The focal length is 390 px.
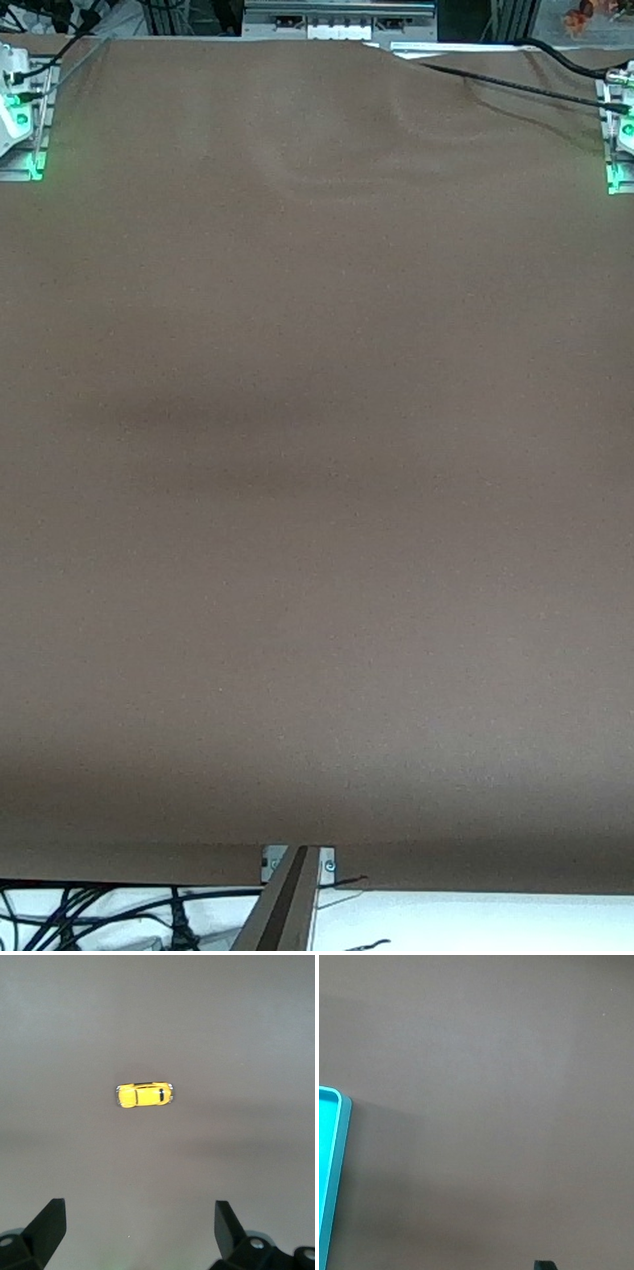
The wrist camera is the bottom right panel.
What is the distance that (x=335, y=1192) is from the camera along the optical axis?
22.05 inches

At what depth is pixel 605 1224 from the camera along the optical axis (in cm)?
62.0

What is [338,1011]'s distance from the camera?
0.57m

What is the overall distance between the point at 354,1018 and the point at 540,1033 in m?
0.28

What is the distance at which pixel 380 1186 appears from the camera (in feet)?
1.92

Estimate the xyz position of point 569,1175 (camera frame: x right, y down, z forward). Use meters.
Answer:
(0.141, 0.097, 0.612)

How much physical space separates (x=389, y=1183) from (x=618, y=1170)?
35.3 cm

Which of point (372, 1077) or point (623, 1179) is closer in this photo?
point (372, 1077)

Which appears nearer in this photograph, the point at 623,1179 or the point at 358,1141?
the point at 358,1141

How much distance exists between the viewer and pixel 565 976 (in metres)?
0.60

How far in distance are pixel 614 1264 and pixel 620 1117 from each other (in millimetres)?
229

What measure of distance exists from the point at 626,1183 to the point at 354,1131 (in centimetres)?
42.5

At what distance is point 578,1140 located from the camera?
0.61 m

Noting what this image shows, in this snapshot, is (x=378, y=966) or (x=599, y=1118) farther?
(x=599, y=1118)

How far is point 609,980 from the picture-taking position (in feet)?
2.00

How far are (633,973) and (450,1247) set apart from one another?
1.640 ft

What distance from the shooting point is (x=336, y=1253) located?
0.58 metres

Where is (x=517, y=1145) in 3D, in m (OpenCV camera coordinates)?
(0.061, 0.050, 0.603)

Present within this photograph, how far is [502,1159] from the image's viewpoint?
1.974 ft

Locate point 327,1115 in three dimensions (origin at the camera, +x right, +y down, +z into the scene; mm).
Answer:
(-225, 4, 574)

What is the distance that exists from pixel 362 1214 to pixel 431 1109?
0.629 feet
